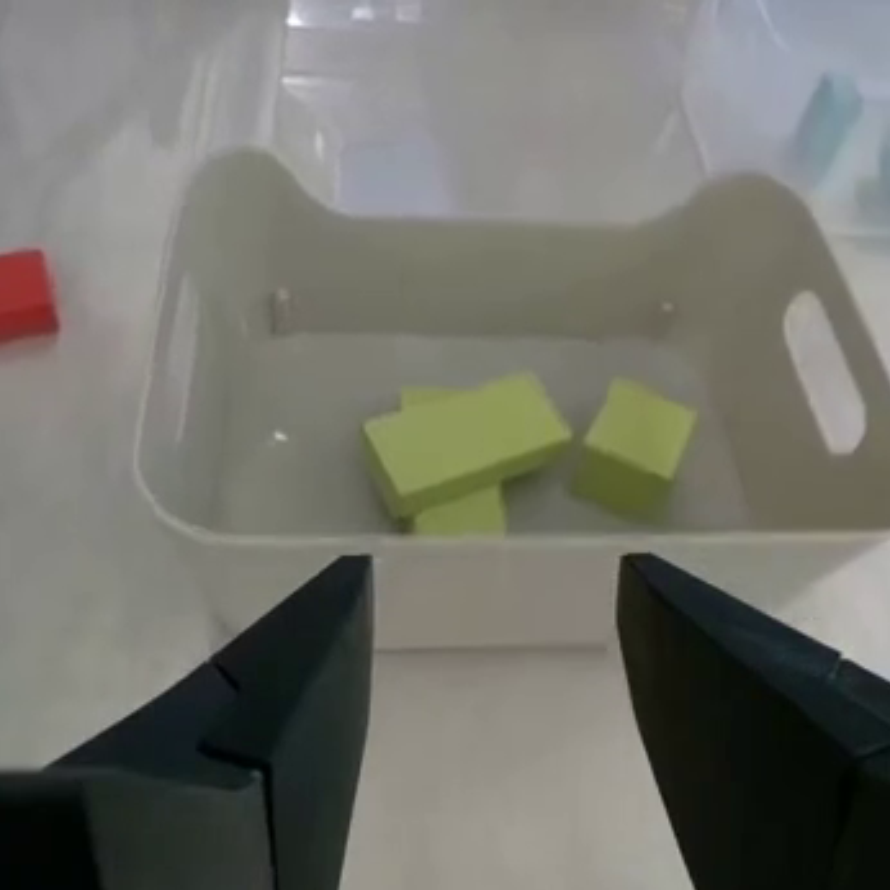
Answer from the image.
(1) To get to the long yellow-green block at pixel (474, 438) in this view, which way must the small teal block at pixel (834, 111) slide, left or right?
Solution: left
(2) Which way in the image, up or down, should the robot move the small teal block at pixel (834, 111) to put it at the long yellow-green block at pixel (474, 438)?
Solution: down
(3) Would the fingertips stop short of being level with the small teal block at pixel (834, 111) if the gripper moved 48 cm the way it points? (yes/no)
Solution: no
(4) With the camera as the reference point, is the small teal block at pixel (834, 111) closer or farther than the long yellow-green block at pixel (474, 438)?
Solution: farther
